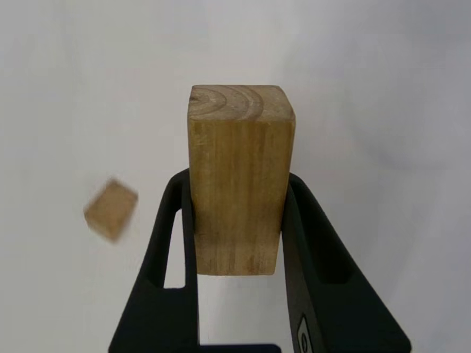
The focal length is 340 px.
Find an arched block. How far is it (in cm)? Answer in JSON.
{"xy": [240, 181], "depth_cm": 10.2}
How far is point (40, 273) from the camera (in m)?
0.305
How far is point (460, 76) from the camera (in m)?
0.192
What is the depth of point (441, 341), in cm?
23.3
